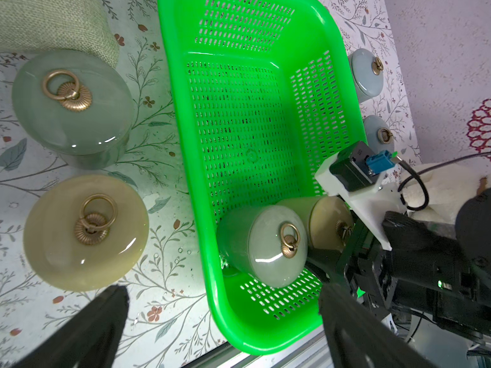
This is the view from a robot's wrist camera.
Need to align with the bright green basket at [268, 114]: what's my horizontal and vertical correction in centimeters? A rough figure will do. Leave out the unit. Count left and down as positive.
(-6, -1)
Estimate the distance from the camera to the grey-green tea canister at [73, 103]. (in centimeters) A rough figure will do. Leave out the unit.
15
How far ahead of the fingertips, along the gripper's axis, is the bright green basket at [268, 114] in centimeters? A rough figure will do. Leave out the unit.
29
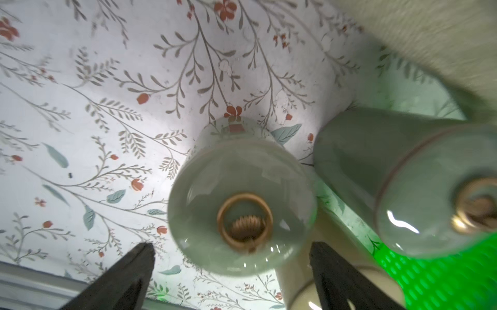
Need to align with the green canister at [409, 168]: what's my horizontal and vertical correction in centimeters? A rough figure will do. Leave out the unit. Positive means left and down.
(-8, -4)
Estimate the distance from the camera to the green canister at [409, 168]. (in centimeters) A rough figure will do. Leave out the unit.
8
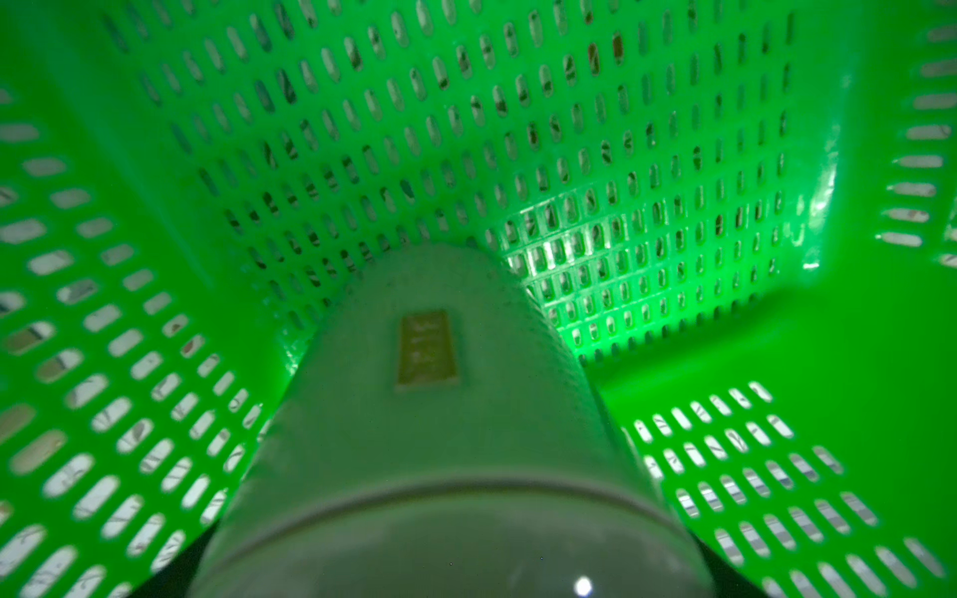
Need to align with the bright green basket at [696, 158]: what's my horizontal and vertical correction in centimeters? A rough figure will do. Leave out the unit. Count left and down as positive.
(-7, -8)
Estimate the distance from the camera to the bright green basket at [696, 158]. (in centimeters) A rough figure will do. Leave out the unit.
10
